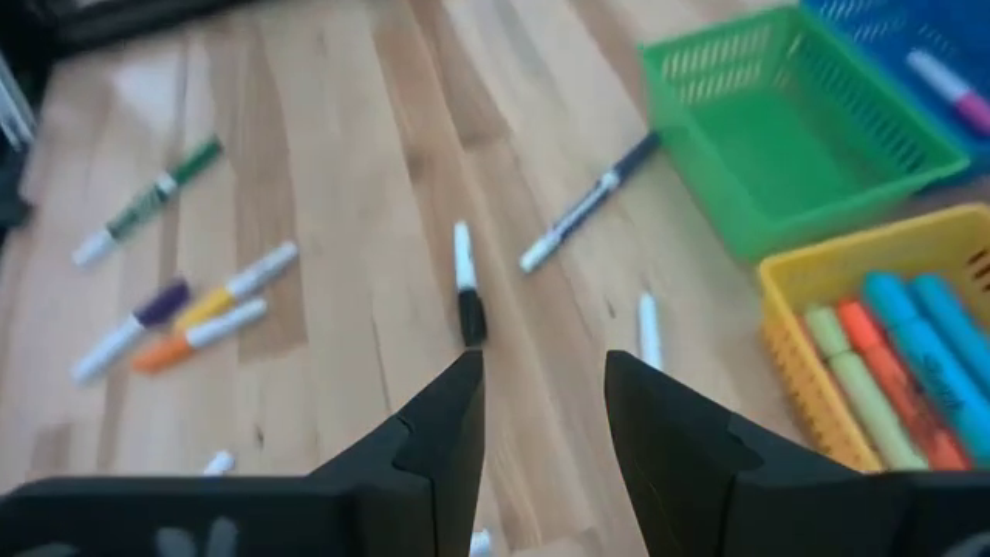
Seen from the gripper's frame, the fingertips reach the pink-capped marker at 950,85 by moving 285 mm to the right, 61 mm up and 253 mm forward.
